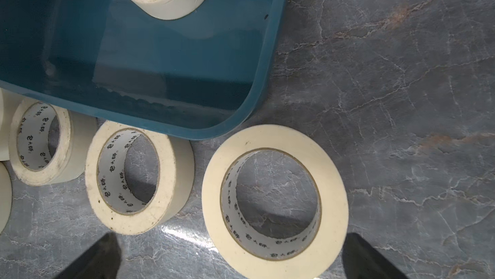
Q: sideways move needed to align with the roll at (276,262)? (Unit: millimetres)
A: right 36 millimetres
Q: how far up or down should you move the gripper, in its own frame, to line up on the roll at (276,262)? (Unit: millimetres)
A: down 81 millimetres
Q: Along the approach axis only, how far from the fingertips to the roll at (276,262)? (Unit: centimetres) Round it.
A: 5 centimetres
